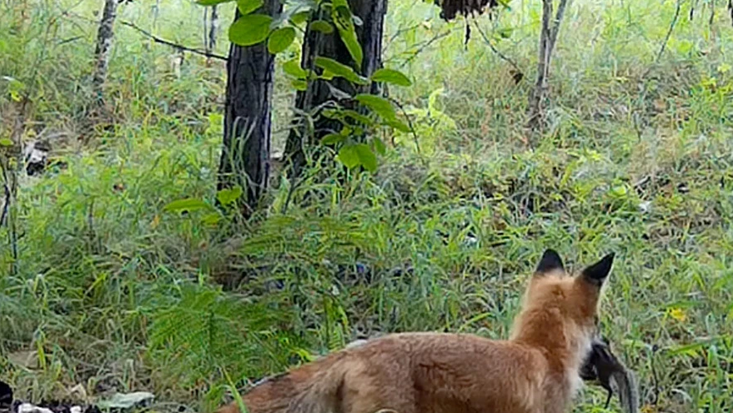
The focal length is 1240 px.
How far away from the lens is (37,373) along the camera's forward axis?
5.35 m

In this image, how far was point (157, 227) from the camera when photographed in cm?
651

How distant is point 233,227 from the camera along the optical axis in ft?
20.9

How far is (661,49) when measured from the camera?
9.76 meters

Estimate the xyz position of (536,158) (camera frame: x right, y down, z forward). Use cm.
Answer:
(109, -31, 791)

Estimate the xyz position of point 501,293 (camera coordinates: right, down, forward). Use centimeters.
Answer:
(65, 42, 592)

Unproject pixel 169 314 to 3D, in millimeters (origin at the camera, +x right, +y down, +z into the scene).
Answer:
(-815, 451, 5274)

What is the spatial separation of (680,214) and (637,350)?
1.83 meters

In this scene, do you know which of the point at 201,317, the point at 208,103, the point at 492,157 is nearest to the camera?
the point at 201,317

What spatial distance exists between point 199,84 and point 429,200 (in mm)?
3456

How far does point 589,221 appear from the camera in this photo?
6906 mm

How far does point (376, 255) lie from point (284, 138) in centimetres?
274

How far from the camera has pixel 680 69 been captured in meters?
9.79

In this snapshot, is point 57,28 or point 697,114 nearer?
point 697,114

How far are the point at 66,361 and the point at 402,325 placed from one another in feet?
4.80

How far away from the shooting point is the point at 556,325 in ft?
14.3

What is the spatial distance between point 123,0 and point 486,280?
360 centimetres

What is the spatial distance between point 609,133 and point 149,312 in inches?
164

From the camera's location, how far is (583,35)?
34.5ft

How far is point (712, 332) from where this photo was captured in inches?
209

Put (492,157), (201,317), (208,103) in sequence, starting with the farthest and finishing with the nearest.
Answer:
1. (208,103)
2. (492,157)
3. (201,317)

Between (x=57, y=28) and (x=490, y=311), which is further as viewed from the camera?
(x=57, y=28)
